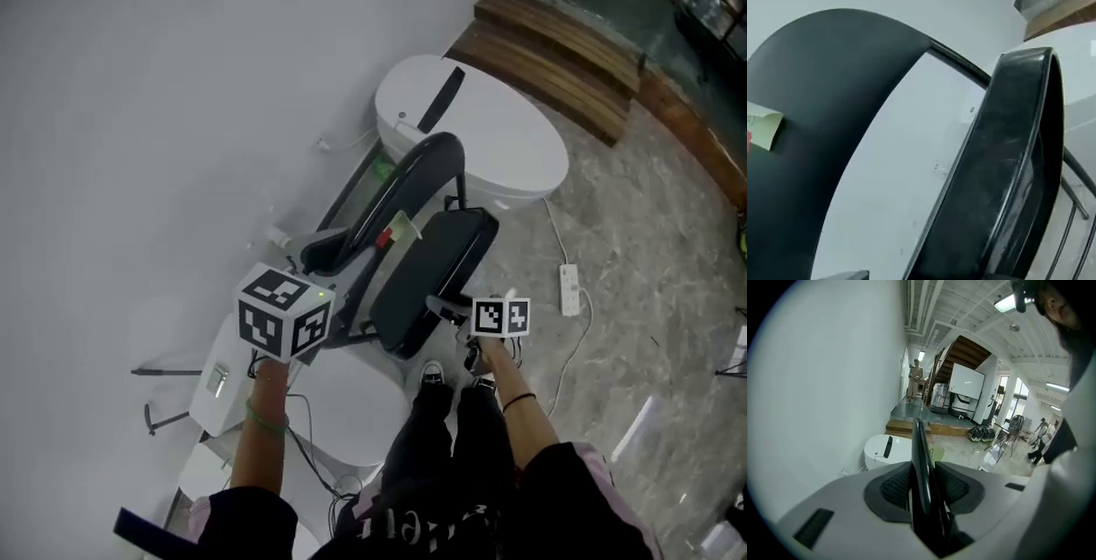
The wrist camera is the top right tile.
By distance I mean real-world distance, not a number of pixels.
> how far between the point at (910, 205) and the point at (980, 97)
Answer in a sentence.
The distance from the point at (910, 205) to the point at (980, 97) is 517 millimeters.
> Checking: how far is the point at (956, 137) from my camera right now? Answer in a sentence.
The point at (956, 137) lies at roughly 854 millimeters from the camera.
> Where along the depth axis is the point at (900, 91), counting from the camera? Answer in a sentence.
Relative to the camera, the point at (900, 91) sits at a depth of 801 millimeters.
